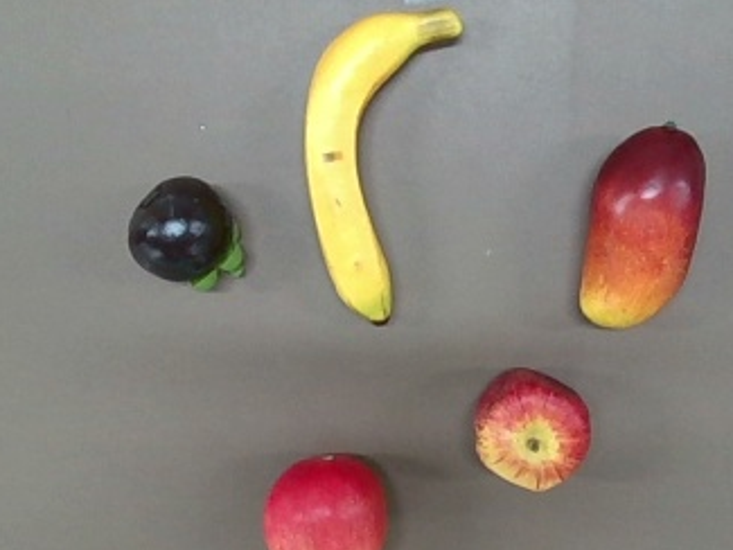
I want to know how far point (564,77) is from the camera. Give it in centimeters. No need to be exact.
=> 53 cm
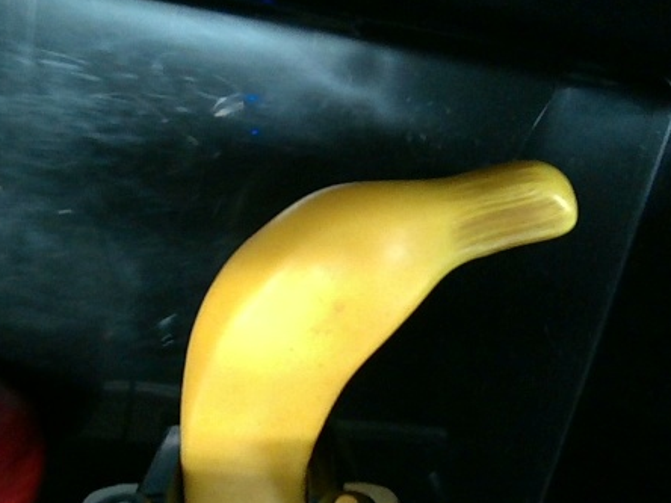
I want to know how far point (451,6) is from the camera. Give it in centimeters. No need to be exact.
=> 15 cm
